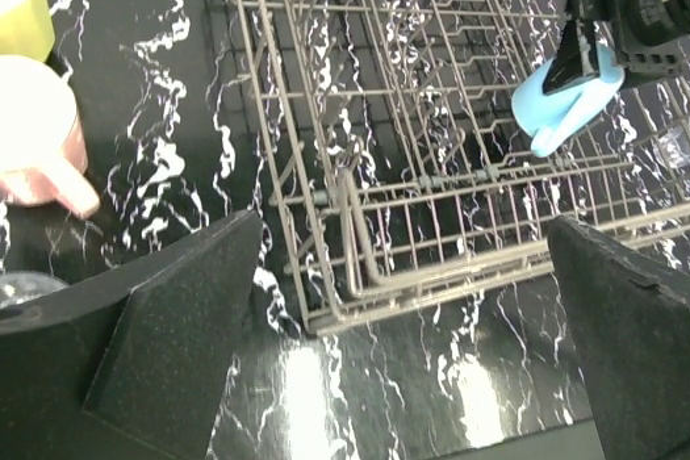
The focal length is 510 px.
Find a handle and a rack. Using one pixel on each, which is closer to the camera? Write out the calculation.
Handle: at (75, 192), depth ≈ 34.7 cm
Rack: at (393, 5), depth ≈ 65.0 cm
Comparison: 34.7 < 65.0
Closer: handle
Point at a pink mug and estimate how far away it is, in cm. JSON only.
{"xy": [37, 149], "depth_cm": 33.7}
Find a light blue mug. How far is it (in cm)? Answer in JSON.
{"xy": [551, 117], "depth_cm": 54.0}
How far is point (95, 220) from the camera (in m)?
0.43
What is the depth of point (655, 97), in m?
0.80
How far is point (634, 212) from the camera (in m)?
0.69
